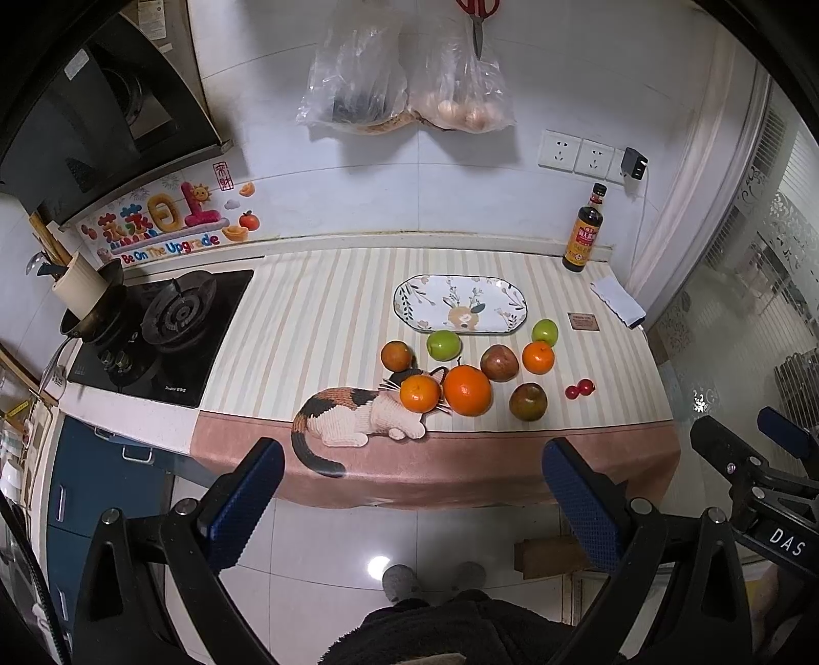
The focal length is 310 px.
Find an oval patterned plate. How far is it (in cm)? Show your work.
Location: (459, 303)
Endpoints: (394, 301), (526, 307)
Size in pixels = √((526 - 394)² + (307 - 301)²) = 132 px
Actual size ≈ 27.6 cm
Distance from the camera = focal length × actual size / size in pixels = 310 × 27.6 / 132 = 64.8 cm
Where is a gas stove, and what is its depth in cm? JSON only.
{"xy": [157, 349], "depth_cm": 59.1}
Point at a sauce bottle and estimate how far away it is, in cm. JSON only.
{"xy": [589, 218], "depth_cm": 59.5}
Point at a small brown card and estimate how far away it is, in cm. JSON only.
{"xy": [581, 322], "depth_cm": 62.8}
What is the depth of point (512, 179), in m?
0.601
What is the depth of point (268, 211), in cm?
67.2
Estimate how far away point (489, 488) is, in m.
0.469
